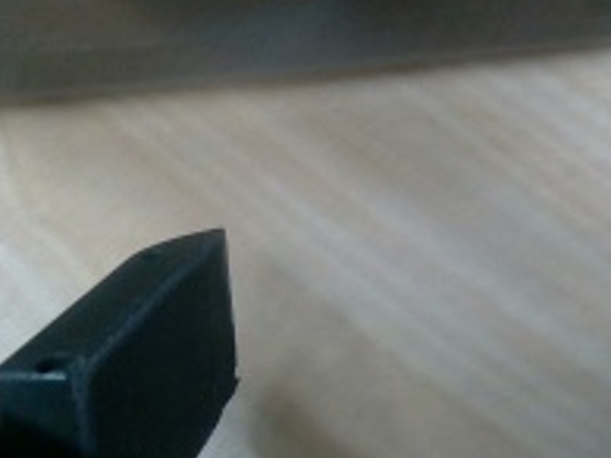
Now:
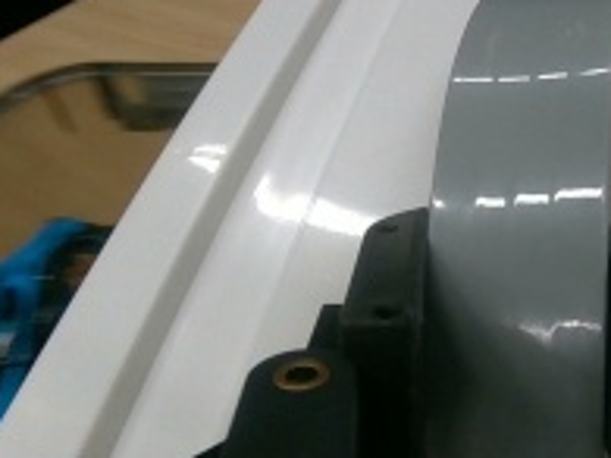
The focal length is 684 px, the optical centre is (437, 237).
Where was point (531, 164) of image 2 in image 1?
out of view
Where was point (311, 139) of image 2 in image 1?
out of view
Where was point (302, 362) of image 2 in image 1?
on the gripper
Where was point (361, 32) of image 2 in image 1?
out of view
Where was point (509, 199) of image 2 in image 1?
out of view
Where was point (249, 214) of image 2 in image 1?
out of view
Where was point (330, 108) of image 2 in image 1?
out of view
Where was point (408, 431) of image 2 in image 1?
on the gripper
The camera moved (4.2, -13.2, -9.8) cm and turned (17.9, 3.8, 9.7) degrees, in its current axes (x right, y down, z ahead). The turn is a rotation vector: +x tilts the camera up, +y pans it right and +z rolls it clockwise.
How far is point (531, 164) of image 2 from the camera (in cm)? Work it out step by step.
In image 1: out of view, so can't triangulate
Estimated depth ≈ 9.9 cm
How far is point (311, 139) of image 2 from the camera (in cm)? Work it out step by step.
In image 1: out of view, so can't triangulate
Estimated depth ≈ 17.2 cm
